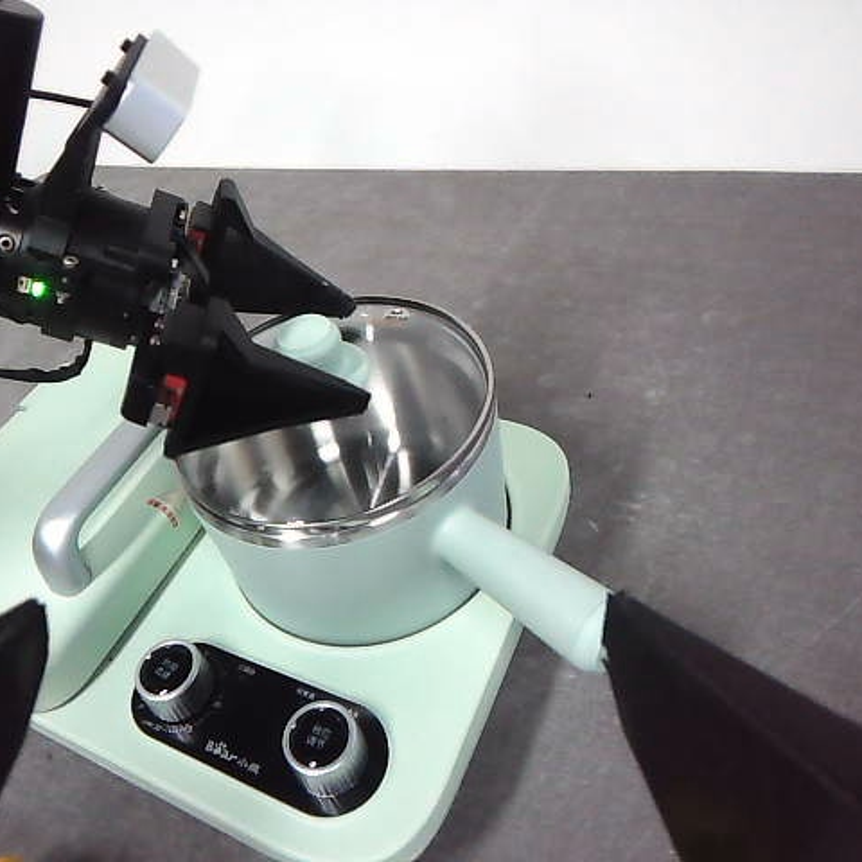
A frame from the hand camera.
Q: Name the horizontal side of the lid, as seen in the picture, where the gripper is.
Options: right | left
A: left
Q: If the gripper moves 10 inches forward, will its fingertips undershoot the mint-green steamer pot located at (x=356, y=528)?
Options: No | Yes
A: No
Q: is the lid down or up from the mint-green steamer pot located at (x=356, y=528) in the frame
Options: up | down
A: up
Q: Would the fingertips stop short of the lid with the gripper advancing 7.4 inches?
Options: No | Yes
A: Yes
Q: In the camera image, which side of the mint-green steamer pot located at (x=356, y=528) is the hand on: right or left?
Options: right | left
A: left
